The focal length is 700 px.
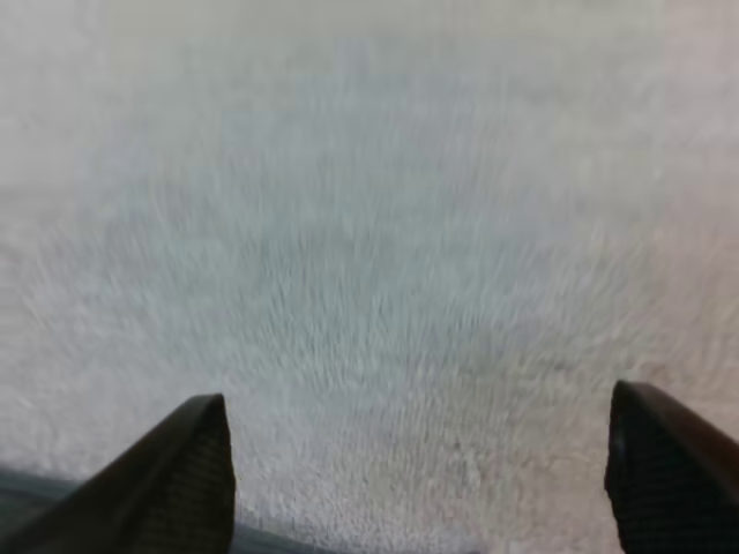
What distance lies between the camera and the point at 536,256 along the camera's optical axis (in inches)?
11.28

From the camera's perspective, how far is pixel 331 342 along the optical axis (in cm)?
28.7

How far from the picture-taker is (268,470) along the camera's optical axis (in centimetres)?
27.2

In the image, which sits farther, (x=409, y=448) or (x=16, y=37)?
(x=16, y=37)

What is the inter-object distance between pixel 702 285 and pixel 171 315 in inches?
8.50

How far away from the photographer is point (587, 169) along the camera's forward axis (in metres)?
0.297

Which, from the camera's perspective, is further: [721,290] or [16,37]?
[16,37]

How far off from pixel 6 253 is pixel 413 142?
19.5 centimetres

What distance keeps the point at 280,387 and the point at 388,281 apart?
0.204ft

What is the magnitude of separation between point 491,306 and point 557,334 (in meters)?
0.028

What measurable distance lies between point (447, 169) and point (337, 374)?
0.102 m

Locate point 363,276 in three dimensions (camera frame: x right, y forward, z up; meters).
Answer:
(-0.006, 0.296, 0.005)

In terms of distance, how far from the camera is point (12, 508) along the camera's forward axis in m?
0.279

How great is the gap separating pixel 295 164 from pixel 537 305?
126 millimetres

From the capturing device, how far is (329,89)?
333mm

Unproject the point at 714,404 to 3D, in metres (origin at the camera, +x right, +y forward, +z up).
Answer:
(0.121, 0.256, -0.042)

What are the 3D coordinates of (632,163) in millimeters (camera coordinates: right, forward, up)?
(106, 294, 52)

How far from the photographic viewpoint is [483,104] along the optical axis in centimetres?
31.6

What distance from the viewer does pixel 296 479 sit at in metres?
0.269

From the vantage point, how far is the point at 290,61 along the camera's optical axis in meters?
0.343
